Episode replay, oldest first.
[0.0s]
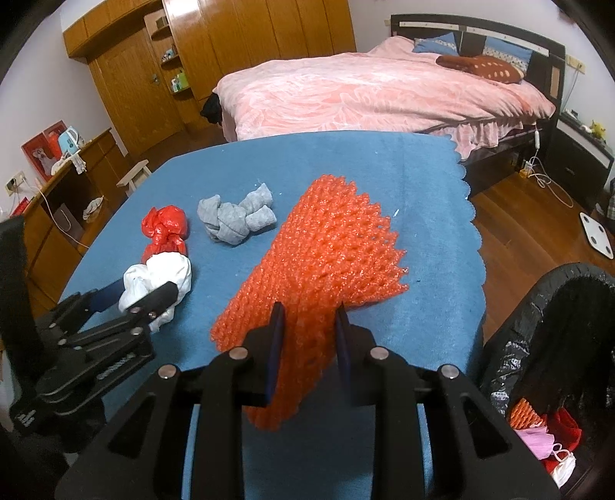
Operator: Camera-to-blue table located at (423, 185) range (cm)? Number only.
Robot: 23.2
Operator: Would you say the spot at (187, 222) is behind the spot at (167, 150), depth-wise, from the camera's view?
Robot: nope
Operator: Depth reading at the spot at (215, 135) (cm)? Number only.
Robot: 212.0
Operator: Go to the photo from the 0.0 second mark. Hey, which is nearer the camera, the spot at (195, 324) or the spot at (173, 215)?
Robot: spot at (195, 324)
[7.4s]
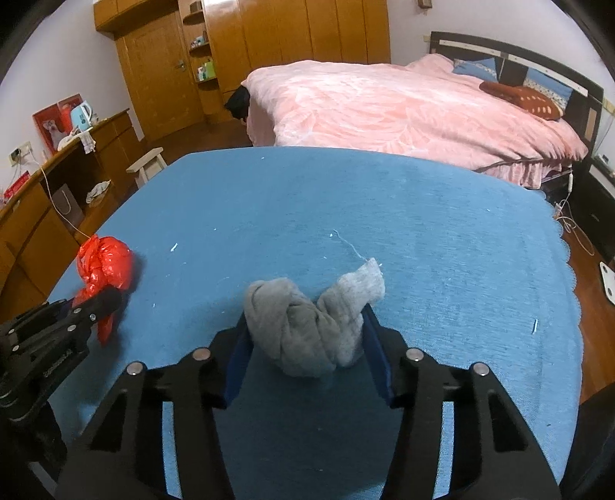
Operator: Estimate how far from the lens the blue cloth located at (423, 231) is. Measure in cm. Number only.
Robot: 17.4
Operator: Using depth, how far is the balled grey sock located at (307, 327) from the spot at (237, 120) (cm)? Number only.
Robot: 290.8
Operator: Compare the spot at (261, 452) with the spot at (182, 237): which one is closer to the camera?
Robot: spot at (261, 452)
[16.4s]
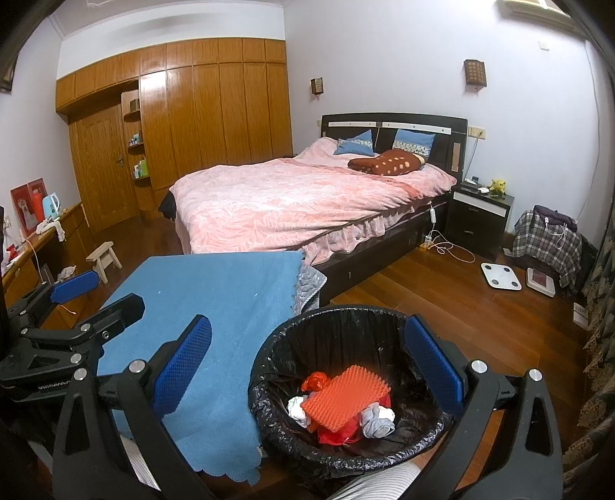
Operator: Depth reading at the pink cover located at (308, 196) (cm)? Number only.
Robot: 114.4
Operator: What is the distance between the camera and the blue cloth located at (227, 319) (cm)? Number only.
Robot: 48.7
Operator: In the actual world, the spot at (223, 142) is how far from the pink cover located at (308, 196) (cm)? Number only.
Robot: 257.5
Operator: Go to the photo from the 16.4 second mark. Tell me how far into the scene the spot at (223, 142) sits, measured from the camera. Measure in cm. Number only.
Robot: 298.9
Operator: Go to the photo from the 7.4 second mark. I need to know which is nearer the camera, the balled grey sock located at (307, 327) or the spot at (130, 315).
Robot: balled grey sock located at (307, 327)
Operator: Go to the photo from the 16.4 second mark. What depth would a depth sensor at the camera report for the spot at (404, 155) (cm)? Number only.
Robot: 169.8
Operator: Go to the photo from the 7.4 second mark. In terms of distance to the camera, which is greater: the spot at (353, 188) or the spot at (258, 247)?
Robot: spot at (353, 188)
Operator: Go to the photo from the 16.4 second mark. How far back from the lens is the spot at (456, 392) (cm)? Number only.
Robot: 6.5
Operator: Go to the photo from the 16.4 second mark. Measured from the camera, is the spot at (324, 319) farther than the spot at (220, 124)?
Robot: nope
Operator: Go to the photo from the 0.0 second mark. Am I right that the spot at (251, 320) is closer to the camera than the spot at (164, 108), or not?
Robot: yep
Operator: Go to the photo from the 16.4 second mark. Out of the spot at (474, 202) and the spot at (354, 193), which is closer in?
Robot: spot at (354, 193)
